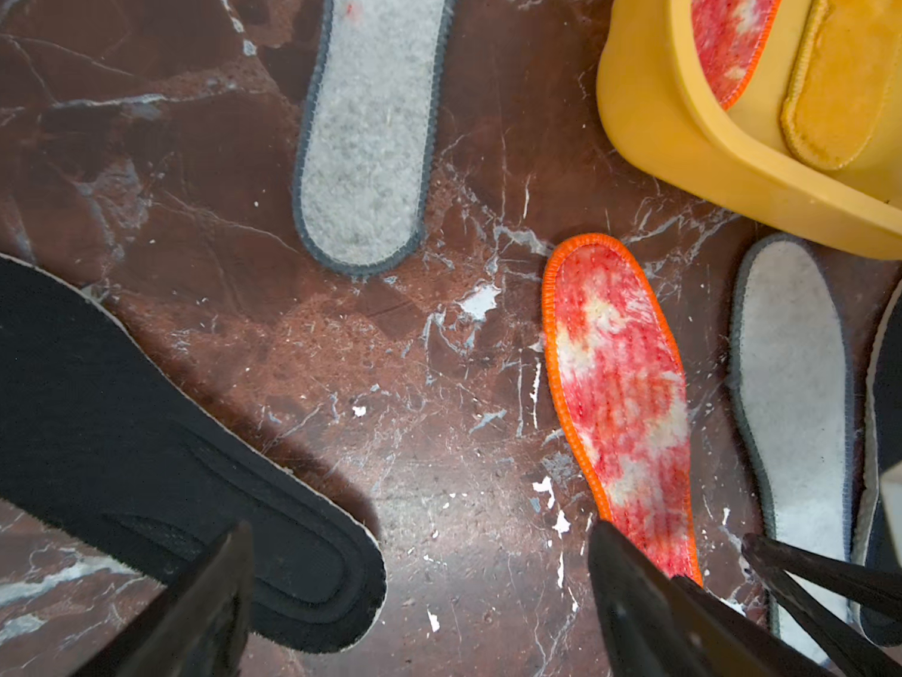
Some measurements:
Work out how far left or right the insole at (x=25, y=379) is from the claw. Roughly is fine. 16 centimetres left
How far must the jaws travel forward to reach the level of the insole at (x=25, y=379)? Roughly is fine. 7 centimetres
